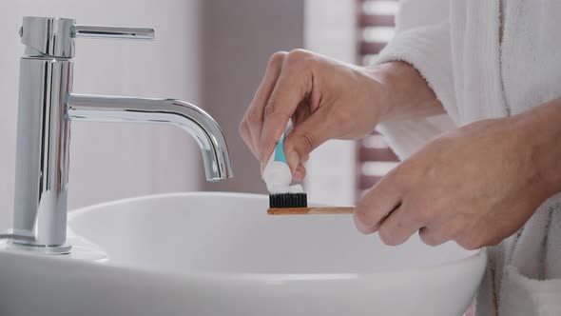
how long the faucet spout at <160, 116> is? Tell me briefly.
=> It measures roughly 12.4 cm.
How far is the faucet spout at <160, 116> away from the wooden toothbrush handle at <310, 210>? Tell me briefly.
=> Roughly 13.5 cm.
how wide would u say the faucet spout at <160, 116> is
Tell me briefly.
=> Looks like 1.8 cm.
